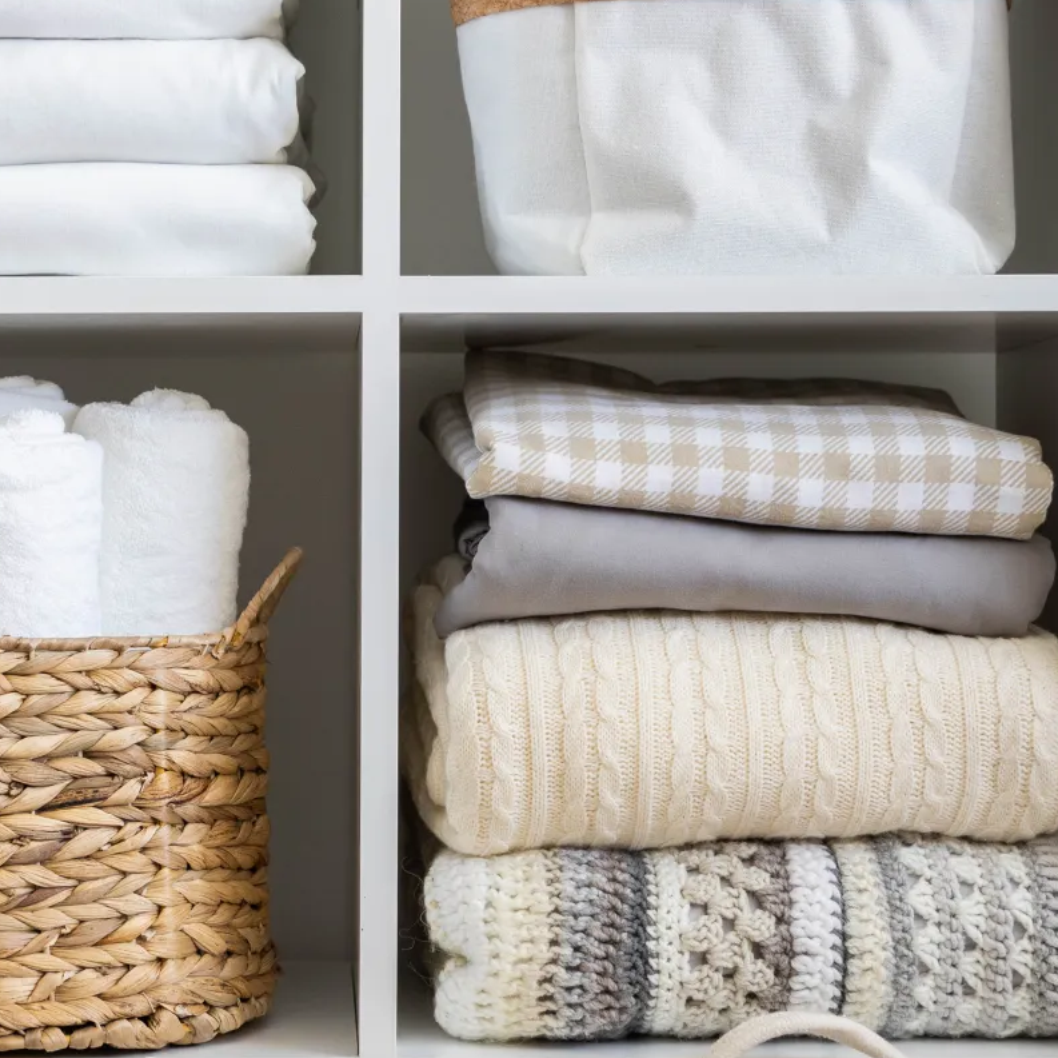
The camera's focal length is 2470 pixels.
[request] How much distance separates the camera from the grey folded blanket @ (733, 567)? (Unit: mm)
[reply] 1136
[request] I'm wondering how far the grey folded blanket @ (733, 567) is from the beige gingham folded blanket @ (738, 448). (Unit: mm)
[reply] 54
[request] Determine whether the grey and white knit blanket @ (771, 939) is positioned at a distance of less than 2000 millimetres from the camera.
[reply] yes
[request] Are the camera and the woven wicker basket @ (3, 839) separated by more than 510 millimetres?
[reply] yes
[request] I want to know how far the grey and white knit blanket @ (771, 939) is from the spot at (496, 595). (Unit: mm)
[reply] 198
